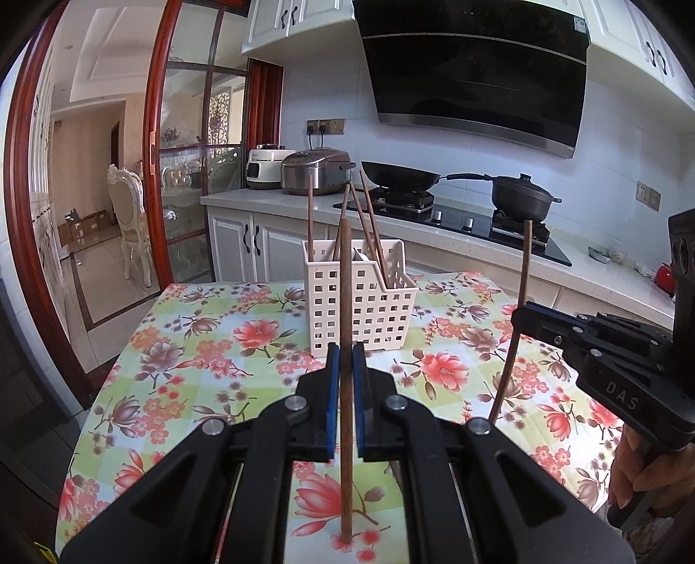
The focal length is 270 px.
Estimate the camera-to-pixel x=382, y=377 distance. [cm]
10.1 cm.
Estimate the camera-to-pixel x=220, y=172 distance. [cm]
140.6 cm.
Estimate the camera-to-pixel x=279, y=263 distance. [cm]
106.8 cm.
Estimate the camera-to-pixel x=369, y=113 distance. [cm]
118.6 cm.
